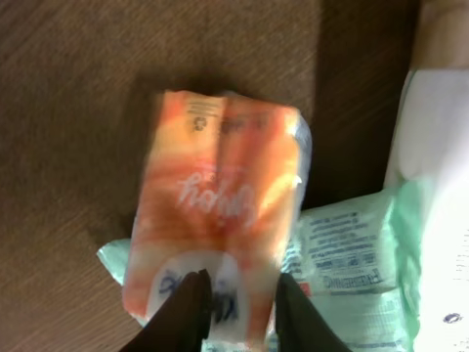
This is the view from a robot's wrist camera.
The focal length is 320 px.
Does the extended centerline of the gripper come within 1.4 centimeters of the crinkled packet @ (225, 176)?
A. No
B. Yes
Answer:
A
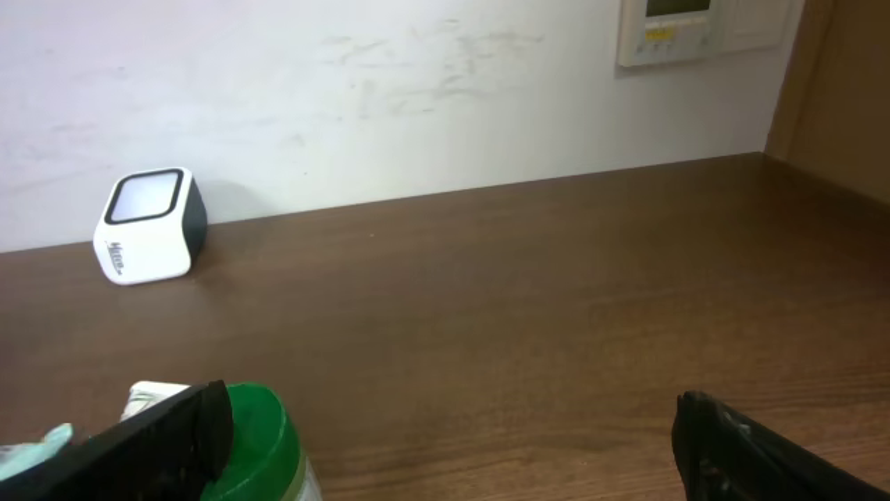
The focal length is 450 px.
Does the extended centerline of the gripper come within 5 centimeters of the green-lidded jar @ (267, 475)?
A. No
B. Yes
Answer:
A
